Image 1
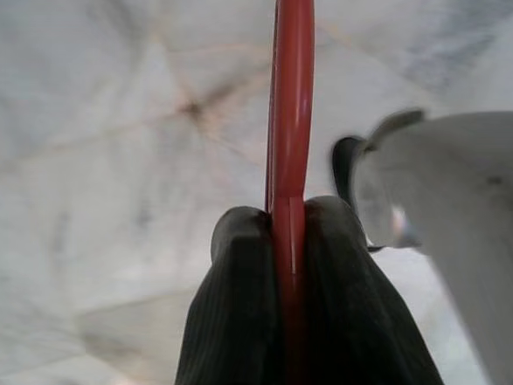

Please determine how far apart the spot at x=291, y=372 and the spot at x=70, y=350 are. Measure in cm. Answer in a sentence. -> That's roughly 91.2 cm.
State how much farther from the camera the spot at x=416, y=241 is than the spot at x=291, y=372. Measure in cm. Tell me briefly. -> 13.5 cm, approximately.
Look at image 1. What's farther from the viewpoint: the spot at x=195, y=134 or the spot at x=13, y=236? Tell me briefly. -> The spot at x=13, y=236, I'd say.
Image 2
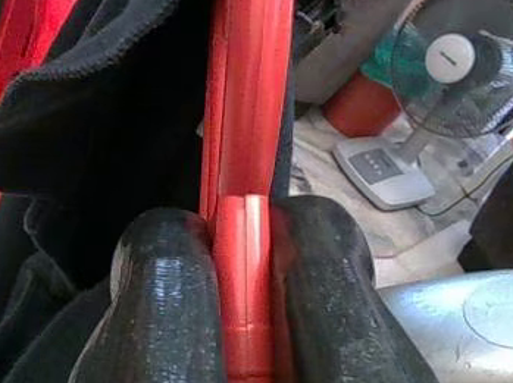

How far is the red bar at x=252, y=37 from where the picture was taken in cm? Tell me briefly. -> Roughly 8.5 cm.
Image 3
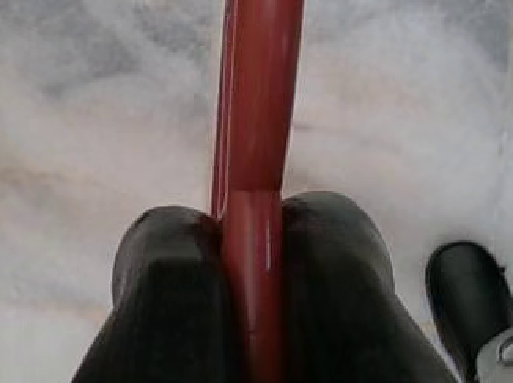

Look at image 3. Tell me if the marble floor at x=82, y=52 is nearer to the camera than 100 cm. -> Yes.
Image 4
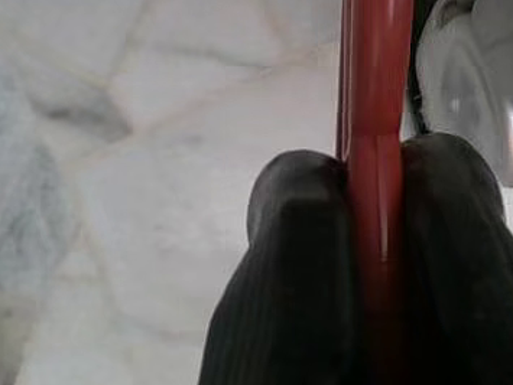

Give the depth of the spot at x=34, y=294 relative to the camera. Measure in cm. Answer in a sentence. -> It's 76.1 cm away.
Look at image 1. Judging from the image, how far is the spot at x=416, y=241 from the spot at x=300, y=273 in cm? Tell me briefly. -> ~15.5 cm
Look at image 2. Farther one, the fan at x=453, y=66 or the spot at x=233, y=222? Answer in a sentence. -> That's the fan at x=453, y=66.
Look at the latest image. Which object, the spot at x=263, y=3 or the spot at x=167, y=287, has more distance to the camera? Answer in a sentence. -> The spot at x=167, y=287 is the farther one.
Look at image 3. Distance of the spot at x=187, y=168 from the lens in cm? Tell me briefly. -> Looks like 65.0 cm.
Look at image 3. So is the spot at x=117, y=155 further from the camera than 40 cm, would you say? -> Yes.
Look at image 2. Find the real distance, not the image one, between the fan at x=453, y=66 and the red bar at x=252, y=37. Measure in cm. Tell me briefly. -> 134.2 cm or so.
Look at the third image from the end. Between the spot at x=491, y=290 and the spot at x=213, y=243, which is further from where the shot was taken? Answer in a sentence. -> My answer is the spot at x=491, y=290.
